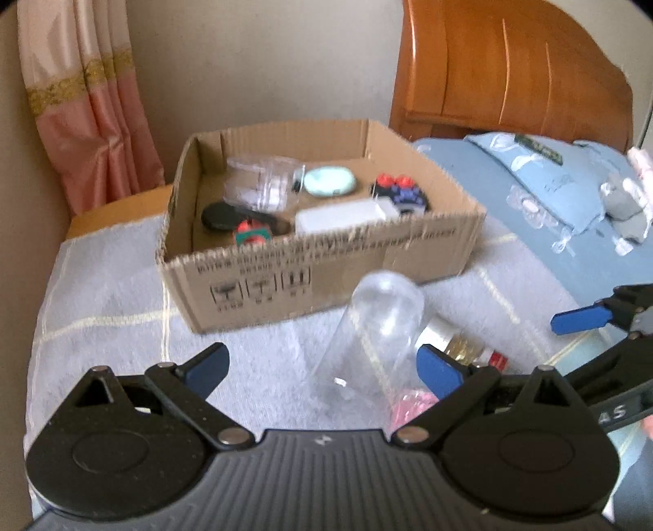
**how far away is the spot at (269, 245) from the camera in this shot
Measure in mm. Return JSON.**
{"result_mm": 177}

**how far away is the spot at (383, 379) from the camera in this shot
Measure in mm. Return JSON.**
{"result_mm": 203}

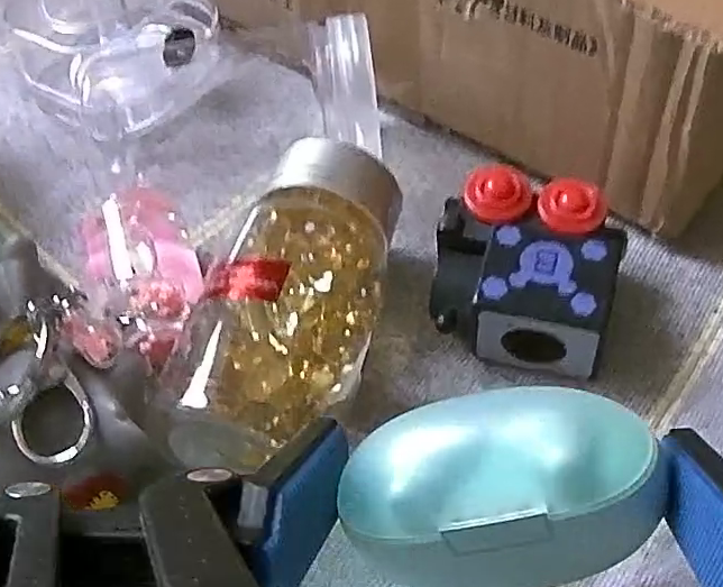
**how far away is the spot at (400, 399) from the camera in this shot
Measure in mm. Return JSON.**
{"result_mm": 222}

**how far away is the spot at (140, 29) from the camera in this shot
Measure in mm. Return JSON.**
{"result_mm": 333}

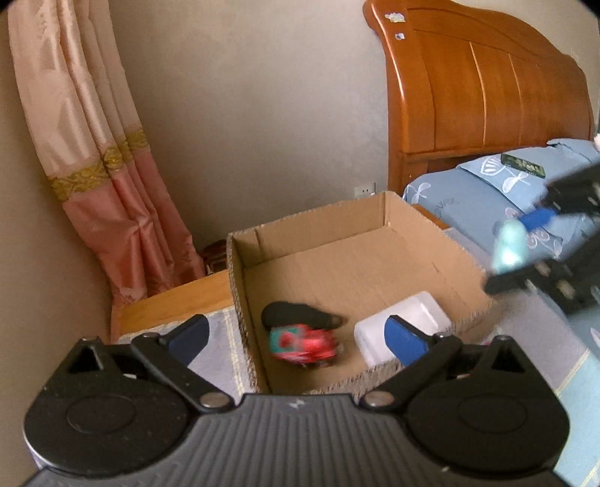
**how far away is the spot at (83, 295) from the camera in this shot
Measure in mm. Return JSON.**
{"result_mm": 479}

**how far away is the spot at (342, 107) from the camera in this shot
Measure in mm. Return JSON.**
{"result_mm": 793}

